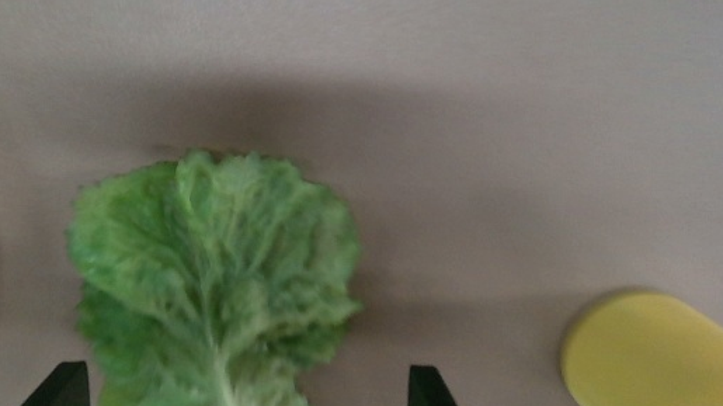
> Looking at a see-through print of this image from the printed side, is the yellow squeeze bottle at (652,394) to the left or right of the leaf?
Right
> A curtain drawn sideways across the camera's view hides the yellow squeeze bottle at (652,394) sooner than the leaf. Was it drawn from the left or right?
Right
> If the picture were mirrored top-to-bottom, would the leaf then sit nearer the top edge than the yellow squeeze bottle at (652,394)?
No
